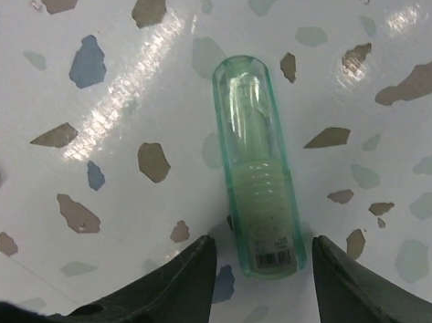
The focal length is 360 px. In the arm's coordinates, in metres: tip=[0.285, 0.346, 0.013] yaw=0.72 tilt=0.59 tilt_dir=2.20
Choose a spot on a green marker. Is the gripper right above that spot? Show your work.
Green marker: at (257, 178)
Where the gripper would land: (262, 243)
Gap right in the picture ≈ -0.003 m
Gap up in the picture ≈ 0.030 m
Picture right, in the arm's axes = (cos(yaw), sin(yaw)) = (cos(0.72), sin(0.72)) = (0.752, 0.659)
Picture up, in the arm's axes = (-sin(yaw), cos(yaw)) = (-0.659, 0.752)
Move = gap right × picture right + gap up × picture up = -0.003 × (0.752, 0.659) + 0.030 × (-0.659, 0.752) = (-0.022, 0.021) m
Goal = tip + move = (0.285, 0.346) + (-0.022, 0.021) = (0.263, 0.367) m
Length of the move = √((-0.022)² + 0.021²) = 0.030 m
Lined up (within 0.02 m)? 0.030 ≥ 0.02, so no
